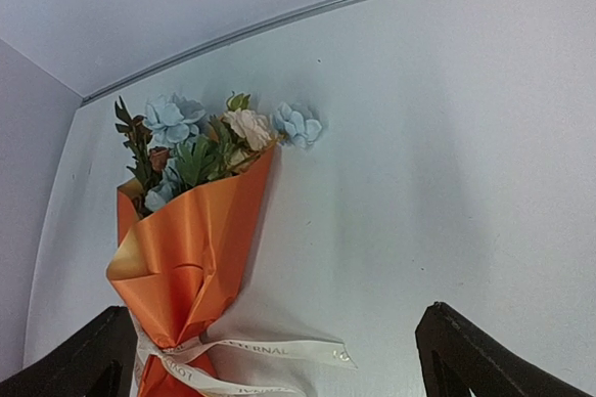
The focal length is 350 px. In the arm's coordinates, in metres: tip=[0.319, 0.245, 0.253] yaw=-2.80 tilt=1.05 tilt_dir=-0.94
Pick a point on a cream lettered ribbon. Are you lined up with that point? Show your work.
Cream lettered ribbon: at (329, 353)
Spot straight below the gripper: (401, 326)
Error right in the image ≈ -0.073 m
Error up in the image ≈ -0.022 m
Image right, in the arm's axes = (cos(yaw), sin(yaw)) = (cos(-2.80), sin(-2.80)) = (-0.942, -0.335)
Image up, in the arm's axes = (-sin(yaw), cos(yaw)) = (0.335, -0.942)
Move = error right * image right + error up * image up = -0.073 * (-0.942, -0.335) + (-0.022) * (0.335, -0.942) = (0.061, 0.045) m
Goal = tip + move = (0.319, 0.245) + (0.061, 0.045) = (0.380, 0.290) m
Distance to move = sqrt(0.061^2 + 0.045^2) = 0.076 m
Lined up (within 0.02 m)? 0.076 >= 0.02, so no
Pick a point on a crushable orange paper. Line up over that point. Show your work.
Crushable orange paper: at (175, 269)
Spot straight below the gripper: (401, 326)
Error right in the image ≈ -0.203 m
Error up in the image ≈ 0.063 m
Image right, in the arm's axes = (cos(yaw), sin(yaw)) = (cos(-2.80), sin(-2.80)) = (-0.942, -0.335)
Image up, in the arm's axes = (-sin(yaw), cos(yaw)) = (0.335, -0.942)
Move = error right * image right + error up * image up = -0.203 * (-0.942, -0.335) + 0.063 * (0.335, -0.942) = (0.212, 0.009) m
Goal = tip + move = (0.319, 0.245) + (0.212, 0.009) = (0.531, 0.254) m
Distance to move = sqrt(0.212^2 + 0.009^2) = 0.212 m
Lined up before moving (within 0.02 m)? 0.212 >= 0.02, so no
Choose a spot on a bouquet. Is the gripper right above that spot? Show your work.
Bouquet: at (188, 208)
Spot straight below the gripper: (401, 326)
Error right in the image ≈ -0.170 m
Error up in the image ≈ 0.117 m
Image right, in the arm's axes = (cos(yaw), sin(yaw)) = (cos(-2.80), sin(-2.80)) = (-0.942, -0.335)
Image up, in the arm's axes = (-sin(yaw), cos(yaw)) = (0.335, -0.942)
Move = error right * image right + error up * image up = -0.170 * (-0.942, -0.335) + 0.117 * (0.335, -0.942) = (0.199, -0.053) m
Goal = tip + move = (0.319, 0.245) + (0.199, -0.053) = (0.518, 0.192) m
Distance to move = sqrt(0.199^2 + (-0.053)^2) = 0.206 m
Lined up (within 0.02 m)? 0.206 >= 0.02, so no
